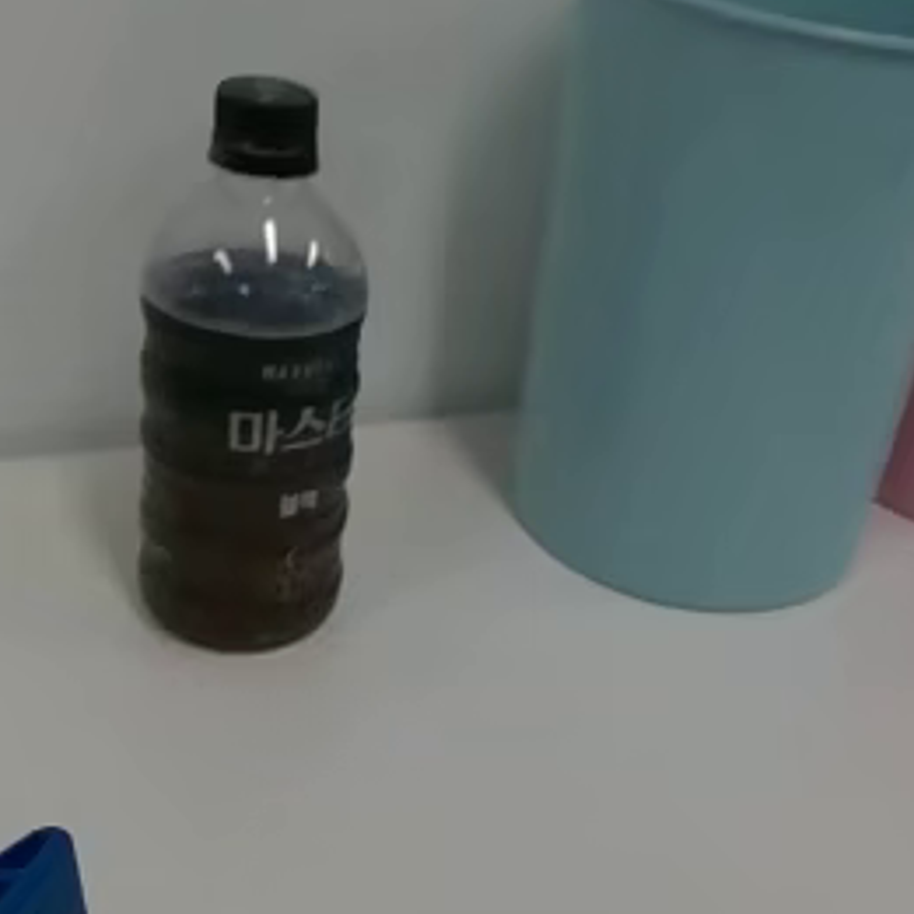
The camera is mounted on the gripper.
Prompt: Point to the bottle.
Response: (246, 369)

